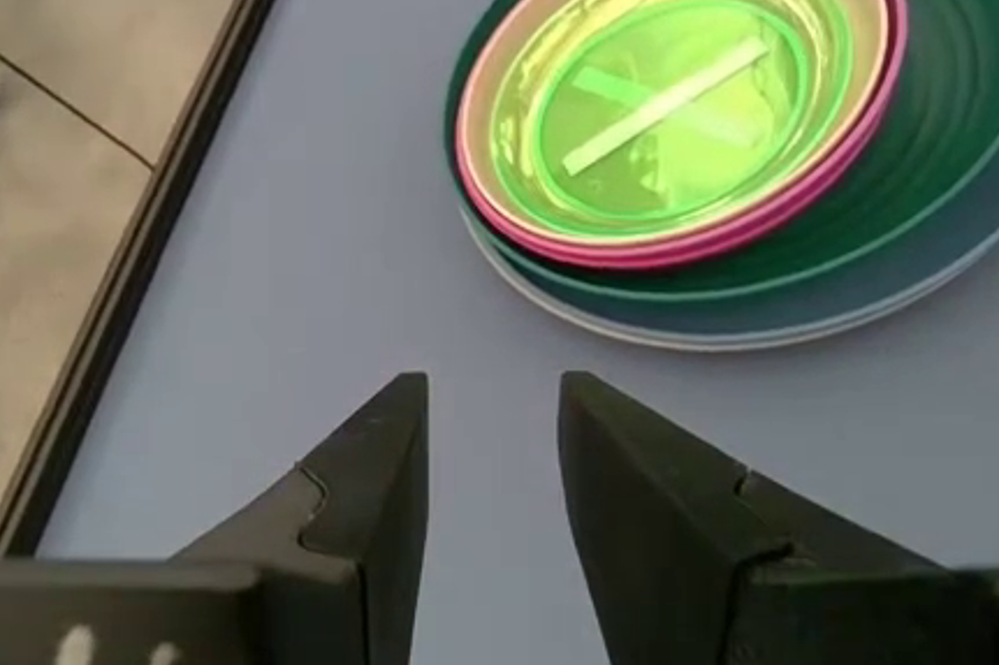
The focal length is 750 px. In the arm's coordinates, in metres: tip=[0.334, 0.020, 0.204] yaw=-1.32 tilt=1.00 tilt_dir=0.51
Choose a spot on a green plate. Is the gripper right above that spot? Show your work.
Green plate: at (976, 52)
Spot straight below the gripper: (662, 641)
Gap right in the picture ≈ 0.160 m
Gap up in the picture ≈ 0.192 m
Picture right, in the arm's axes = (cos(yaw), sin(yaw)) = (cos(-1.32), sin(-1.32)) = (0.248, -0.969)
Picture up, in the arm's axes = (-sin(yaw), cos(yaw)) = (0.969, 0.248)
Move = gap right · picture right + gap up · picture up = 0.160 · (0.248, -0.969) + 0.192 · (0.969, 0.248) = (0.226, -0.107) m
Target = tip + move = (0.334, 0.020) + (0.226, -0.107) = (0.560, -0.087) m
Distance to move = √(0.226² + (-0.107)²) = 0.250 m
Lined up (within 0.02 m)? 0.250 ≥ 0.02, so no
